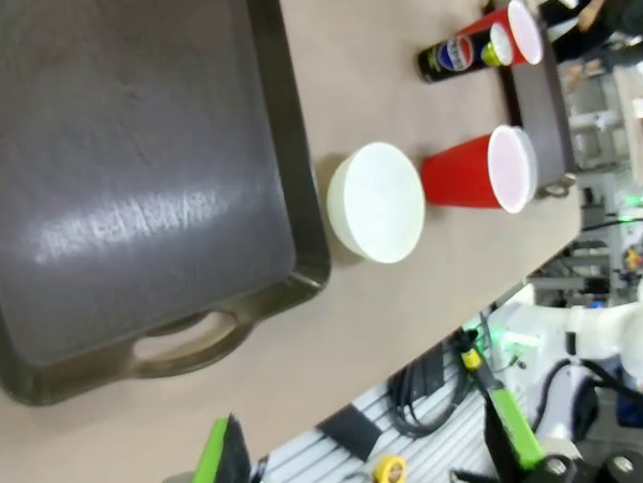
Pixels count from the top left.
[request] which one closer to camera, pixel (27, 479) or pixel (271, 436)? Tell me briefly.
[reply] The closer one is pixel (27, 479).
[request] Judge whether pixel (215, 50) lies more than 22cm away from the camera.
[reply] yes
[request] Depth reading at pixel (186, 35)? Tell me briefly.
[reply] Its depth is about 33.0cm.
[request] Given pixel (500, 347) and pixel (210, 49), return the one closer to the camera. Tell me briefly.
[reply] I'd say pixel (210, 49).
